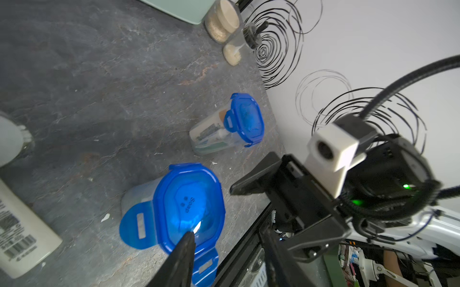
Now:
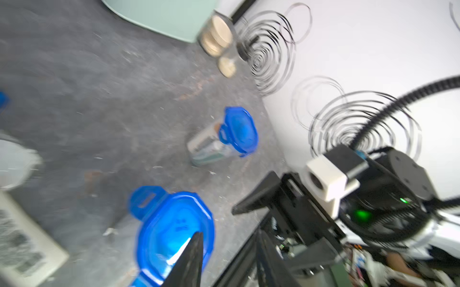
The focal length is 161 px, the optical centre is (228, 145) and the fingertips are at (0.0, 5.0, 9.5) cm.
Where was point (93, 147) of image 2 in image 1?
[90, 128]
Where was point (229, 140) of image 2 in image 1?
[236, 128]
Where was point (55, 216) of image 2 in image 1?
[48, 198]
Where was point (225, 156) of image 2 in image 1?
[229, 145]
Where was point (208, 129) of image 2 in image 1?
[212, 117]
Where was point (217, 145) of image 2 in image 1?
[221, 133]
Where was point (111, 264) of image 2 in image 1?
[107, 251]
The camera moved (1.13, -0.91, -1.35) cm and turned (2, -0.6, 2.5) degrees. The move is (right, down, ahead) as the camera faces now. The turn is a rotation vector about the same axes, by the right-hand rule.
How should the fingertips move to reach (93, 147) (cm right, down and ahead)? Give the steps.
Same point in image 1: (90, 128)
Lens distortion: small
Without the rotation = (90, 128) rotated by (-2, 0.6, -2.5) degrees = (93, 140)
Shift in y = 140 - 147 = -7 px, too small to triangulate
Depth by eye ≈ 25.1 cm
Right of the camera = (x - centre x) × depth / focal length = (93 - 228) × 25.1 / 161 = -21.0 cm
Down from the camera = (y - centre y) × depth / focal length = (147 - 145) × 25.1 / 161 = 0.3 cm
From the fingertips = (right, down, depth) - fingertips = (-21.0, 0.3, 25.1) - (0.0, 5.0, 9.5) = (-21.0, -4.7, 15.6) cm
Would closing now pinch that exact spot? no
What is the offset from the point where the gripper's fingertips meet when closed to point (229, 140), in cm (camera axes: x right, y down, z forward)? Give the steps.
Same point in image 1: (236, 128)
Lens distortion: small
Without the rotation = (236, 128) rotated by (-2, 0.6, -2.5) degrees = (237, 133)
Shift in x = 237 - 229 = 8 px, too small to triangulate
Depth by eye ≈ 26.5 cm
Right of the camera = (x - centre x) × depth / focal length = (229 - 228) × 26.5 / 161 = 0.2 cm
Down from the camera = (y - centre y) × depth / focal length = (140 - 145) × 26.5 / 161 = -0.8 cm
From the fingertips = (right, down, depth) - fingertips = (0.2, -0.8, 26.5) - (0.0, 5.0, 9.5) = (0.2, -5.8, 17.0) cm
Would closing now pinch that exact spot? no
